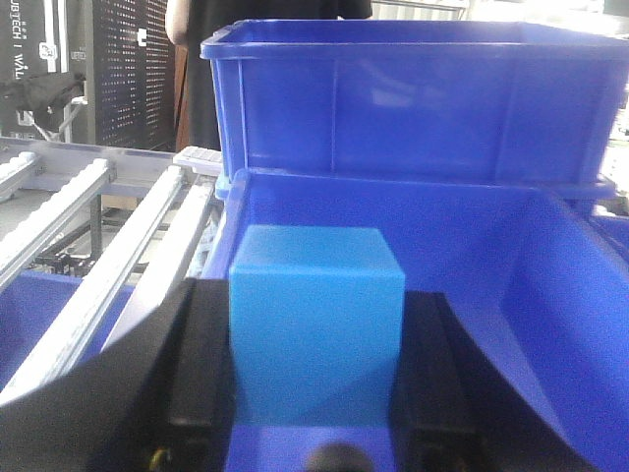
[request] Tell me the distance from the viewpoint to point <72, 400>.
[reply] roughly 7.1 centimetres
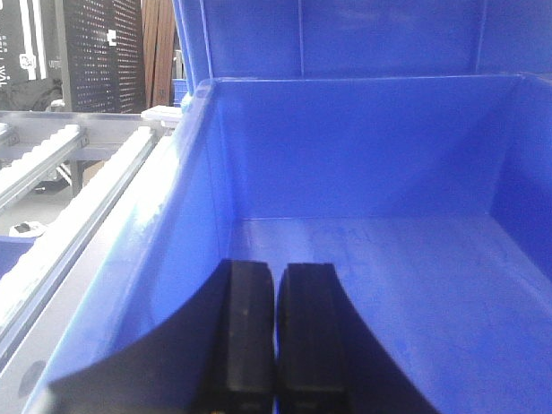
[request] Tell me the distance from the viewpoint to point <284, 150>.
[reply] roughly 47.4 centimetres
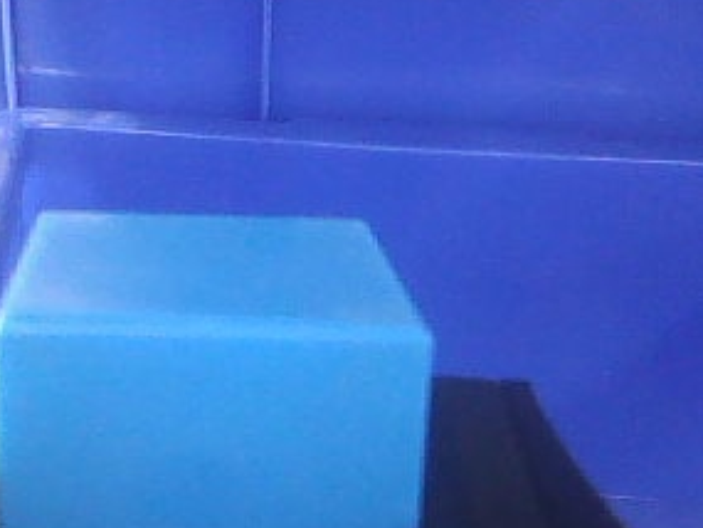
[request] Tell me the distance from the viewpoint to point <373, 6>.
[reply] roughly 45.0 centimetres
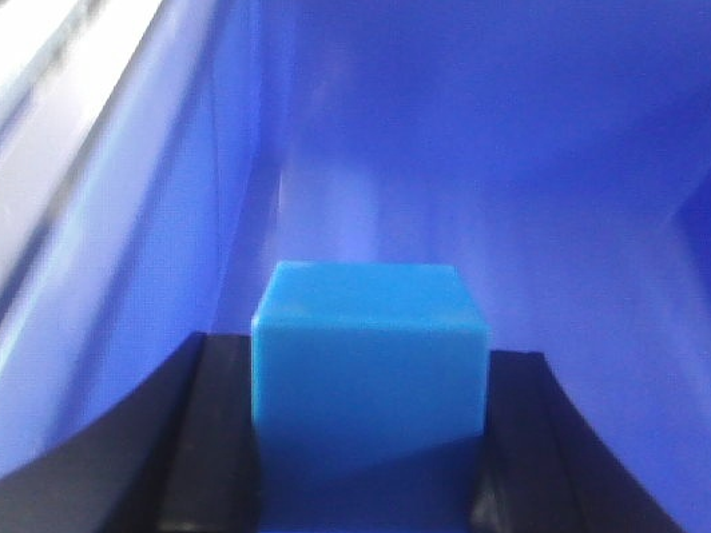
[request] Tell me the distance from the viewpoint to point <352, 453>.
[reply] roughly 9.7 centimetres
